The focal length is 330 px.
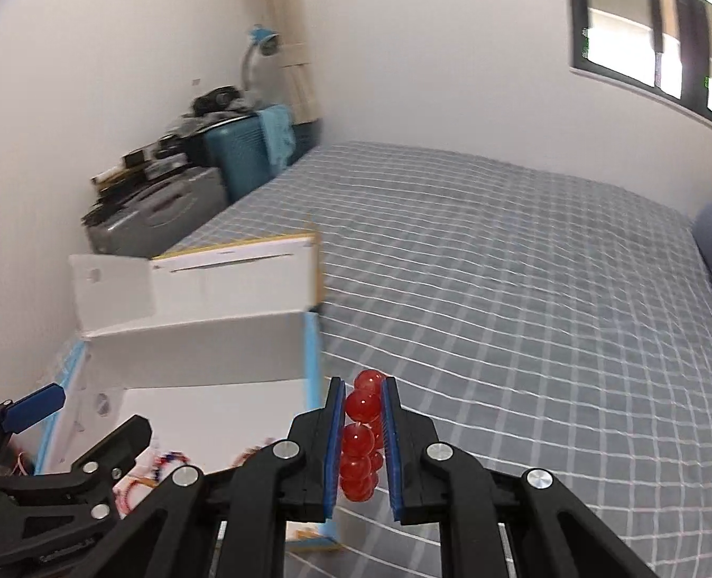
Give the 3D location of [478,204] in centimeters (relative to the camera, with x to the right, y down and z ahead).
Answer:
(33.0, -23.3, 82.4)

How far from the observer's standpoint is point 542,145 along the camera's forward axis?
88.5 centimetres

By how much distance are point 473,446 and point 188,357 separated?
0.359m

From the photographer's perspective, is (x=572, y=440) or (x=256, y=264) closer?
(x=572, y=440)

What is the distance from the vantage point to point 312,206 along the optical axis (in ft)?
2.916

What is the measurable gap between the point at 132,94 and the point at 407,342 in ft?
3.730

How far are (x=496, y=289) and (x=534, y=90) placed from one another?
76.6cm

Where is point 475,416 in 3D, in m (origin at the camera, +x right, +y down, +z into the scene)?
(0.144, 0.151, 0.350)

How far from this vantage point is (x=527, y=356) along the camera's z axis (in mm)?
418

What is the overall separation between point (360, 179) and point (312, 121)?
0.421m

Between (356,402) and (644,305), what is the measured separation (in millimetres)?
699

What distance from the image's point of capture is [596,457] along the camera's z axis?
0.271 m

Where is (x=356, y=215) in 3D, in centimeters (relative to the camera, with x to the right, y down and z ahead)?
(0.0, -19.1, 82.7)

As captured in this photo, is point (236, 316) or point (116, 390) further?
point (116, 390)

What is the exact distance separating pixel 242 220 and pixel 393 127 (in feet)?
2.182

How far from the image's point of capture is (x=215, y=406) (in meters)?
0.380

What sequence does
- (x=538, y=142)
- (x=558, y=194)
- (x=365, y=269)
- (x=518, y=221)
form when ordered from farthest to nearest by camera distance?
(x=538, y=142)
(x=558, y=194)
(x=518, y=221)
(x=365, y=269)

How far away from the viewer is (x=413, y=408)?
370 mm

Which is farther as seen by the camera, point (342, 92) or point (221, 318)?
point (342, 92)

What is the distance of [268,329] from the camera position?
0.349 metres

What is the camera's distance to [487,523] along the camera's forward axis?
0.045 metres

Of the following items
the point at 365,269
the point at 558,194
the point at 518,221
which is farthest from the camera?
the point at 558,194

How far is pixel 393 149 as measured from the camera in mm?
1105
